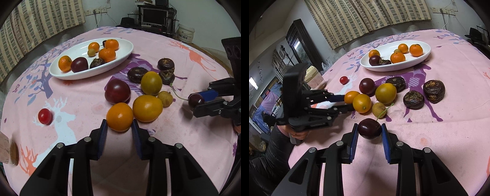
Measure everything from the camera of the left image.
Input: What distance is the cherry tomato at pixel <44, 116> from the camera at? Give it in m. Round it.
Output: 0.13 m
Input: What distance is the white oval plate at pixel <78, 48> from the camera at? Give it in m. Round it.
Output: 0.30 m
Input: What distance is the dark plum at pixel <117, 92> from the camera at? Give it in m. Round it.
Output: 0.13 m
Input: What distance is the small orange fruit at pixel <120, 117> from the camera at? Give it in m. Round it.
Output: 0.10 m
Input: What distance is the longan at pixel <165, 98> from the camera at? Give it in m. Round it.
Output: 0.13 m
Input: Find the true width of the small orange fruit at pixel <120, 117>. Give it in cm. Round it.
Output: 3 cm
